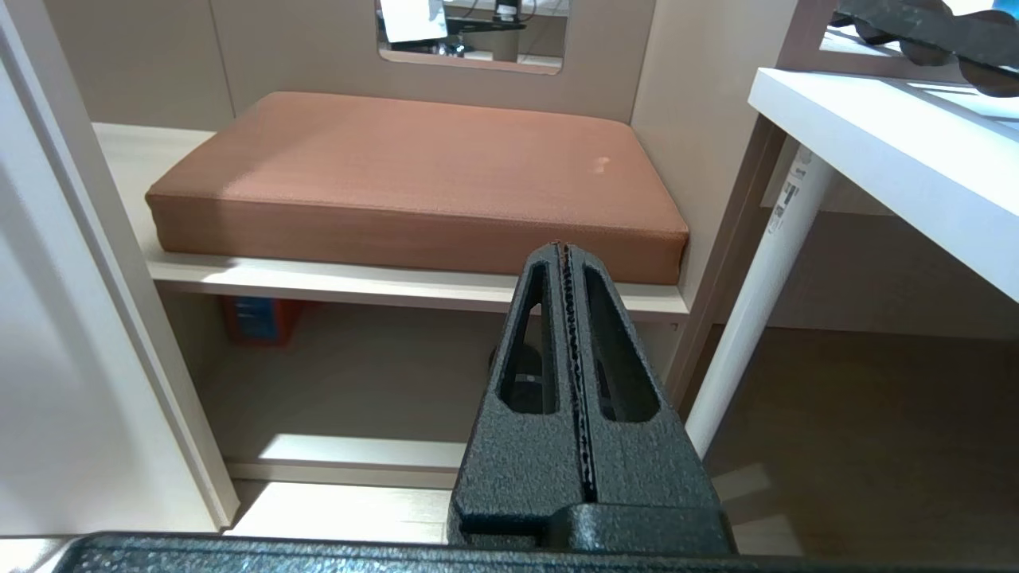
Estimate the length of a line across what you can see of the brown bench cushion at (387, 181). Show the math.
True span: about 65.3 cm
Opposite edges: (171, 167), (671, 201)
Apparent span = sqrt((671 - 171)^2 + (201 - 167)^2) = 501 px
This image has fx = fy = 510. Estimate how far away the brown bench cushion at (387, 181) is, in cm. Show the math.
Distance from the camera = focal length * true span / apparent span = 510 * 65.3 / 501 = 66.5 cm
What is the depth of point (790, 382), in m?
1.12
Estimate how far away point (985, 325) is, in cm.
133.1
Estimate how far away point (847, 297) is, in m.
1.25
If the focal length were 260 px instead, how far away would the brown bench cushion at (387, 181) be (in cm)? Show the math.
Distance from the camera = focal length * true span / apparent span = 260 * 65.3 / 501 = 33.9 cm
